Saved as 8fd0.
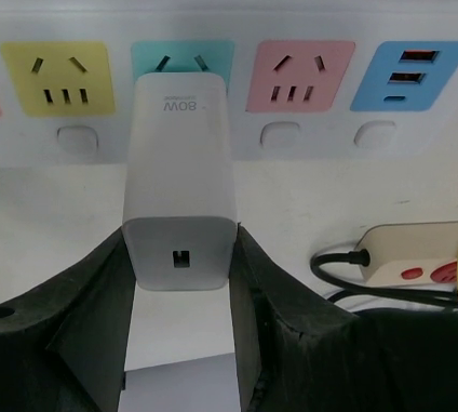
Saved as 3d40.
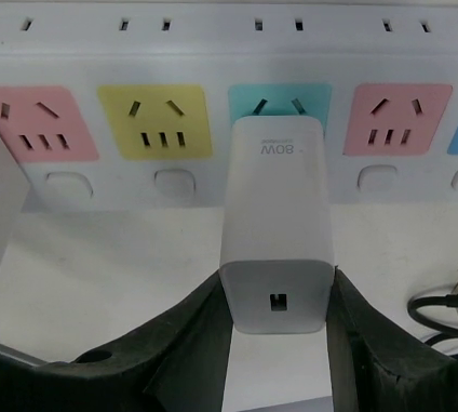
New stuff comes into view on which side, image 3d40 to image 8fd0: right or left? right
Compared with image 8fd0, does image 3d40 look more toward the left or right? left
